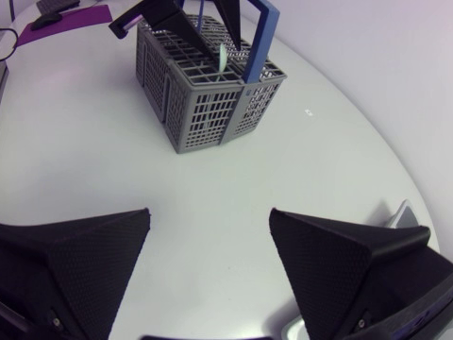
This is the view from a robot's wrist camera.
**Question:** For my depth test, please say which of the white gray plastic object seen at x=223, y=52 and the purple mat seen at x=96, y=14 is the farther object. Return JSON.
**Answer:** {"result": "purple mat"}

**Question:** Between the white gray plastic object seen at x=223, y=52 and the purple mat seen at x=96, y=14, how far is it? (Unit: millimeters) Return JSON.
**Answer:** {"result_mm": 663}

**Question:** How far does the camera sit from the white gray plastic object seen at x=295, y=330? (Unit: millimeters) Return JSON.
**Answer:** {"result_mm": 162}

